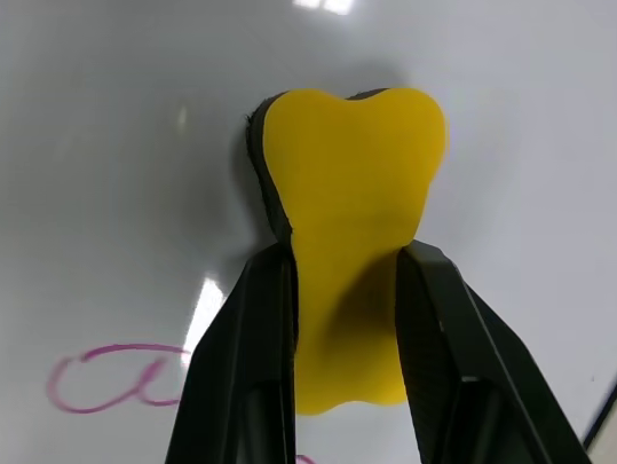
Question: Estimate the real-world distance between the eraser at pixel 350,218 and the spot at 224,335.
Answer: 0.032 metres

Question: depth check: the purple loop drawing at pixel 105,379 beyond the eraser at pixel 350,218? (Y/N)
Answer: Y

Question: Between the purple loop drawing at pixel 105,379 and the spot at 279,160, what's the distance?
Answer: 0.076 metres

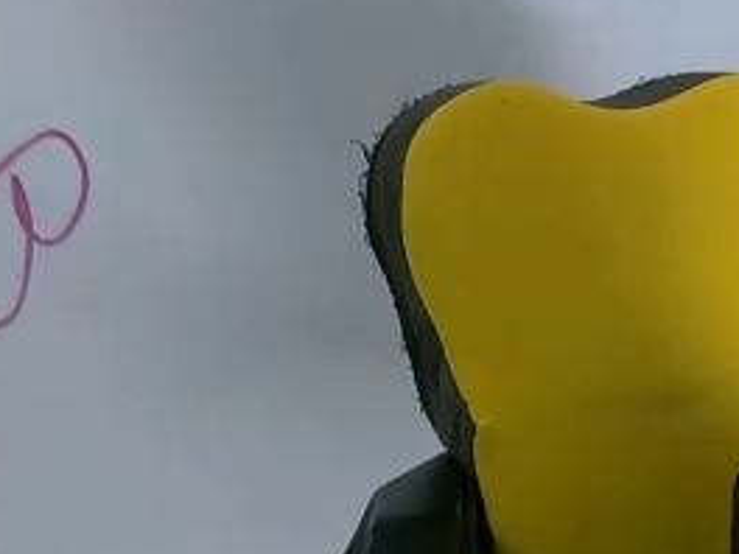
Question: Estimate the real-world distance between the spot at 135,110 and the yellow eraser at pixel 620,446.
Answer: 0.136 metres

Question: depth check: the yellow eraser at pixel 620,446 beyond the spot at 197,300? (Y/N)
Answer: N

Question: Between the spot at 82,244 and the spot at 446,264, what's the distance?
Answer: 0.130 metres

